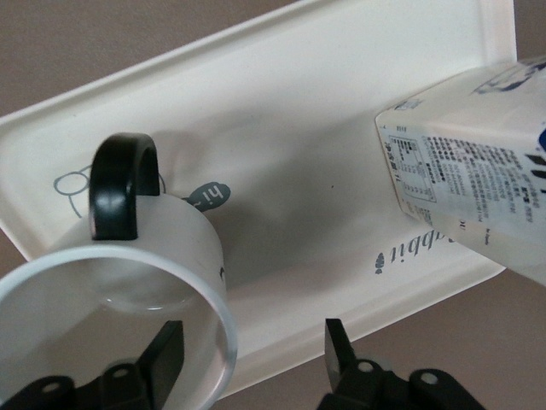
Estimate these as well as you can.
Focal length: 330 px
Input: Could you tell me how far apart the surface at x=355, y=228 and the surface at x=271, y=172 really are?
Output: 7.2 cm.
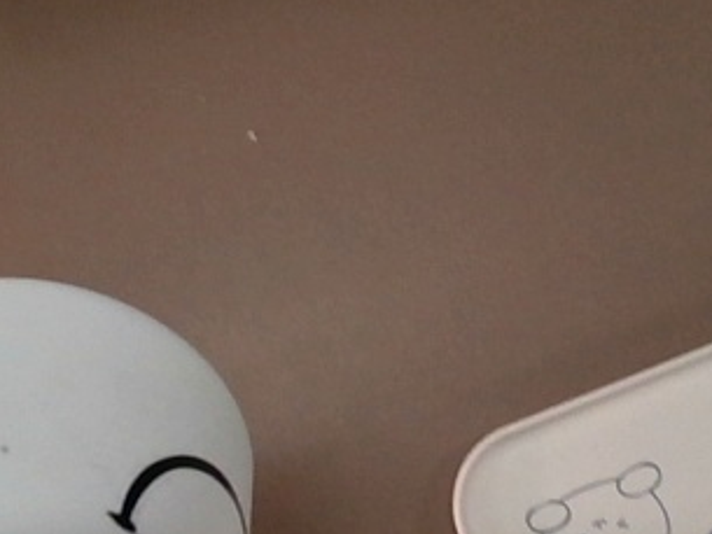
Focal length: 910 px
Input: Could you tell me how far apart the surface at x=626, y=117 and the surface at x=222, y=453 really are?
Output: 31.6 cm.
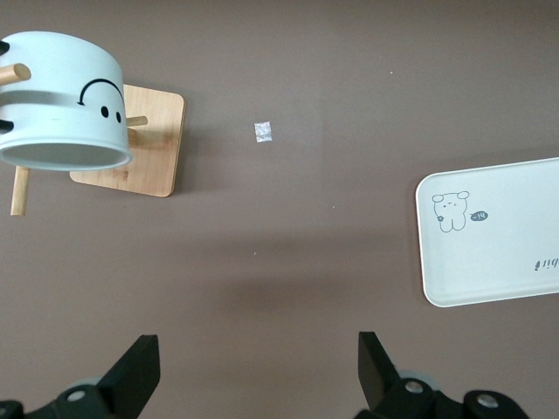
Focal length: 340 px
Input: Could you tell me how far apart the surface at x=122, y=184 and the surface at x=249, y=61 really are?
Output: 27.4 cm.
